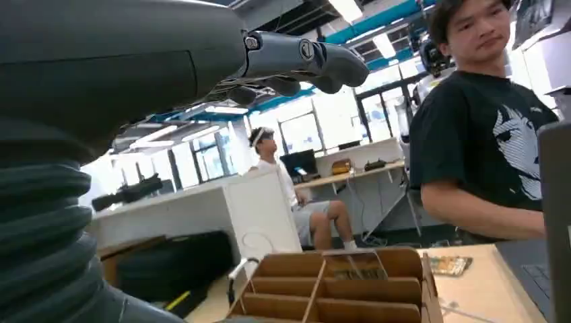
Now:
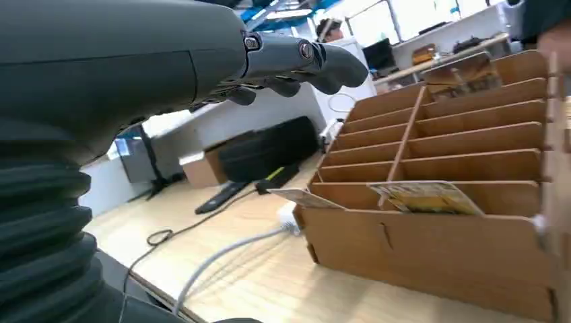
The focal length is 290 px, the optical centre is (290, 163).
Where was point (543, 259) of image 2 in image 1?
out of view
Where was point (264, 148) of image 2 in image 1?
[171, 267]
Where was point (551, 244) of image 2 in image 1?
out of view
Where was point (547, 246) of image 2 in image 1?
out of view
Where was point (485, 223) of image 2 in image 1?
out of view
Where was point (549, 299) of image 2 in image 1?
out of view
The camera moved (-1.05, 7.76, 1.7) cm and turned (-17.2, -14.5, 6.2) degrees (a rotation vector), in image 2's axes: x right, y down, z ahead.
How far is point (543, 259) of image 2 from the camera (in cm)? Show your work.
Same point in image 1: out of view, so can't triangulate
Depth ~ 16.1 cm
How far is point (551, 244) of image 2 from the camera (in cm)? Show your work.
Same point in image 1: out of view, so can't triangulate
Depth ~ 15.7 cm
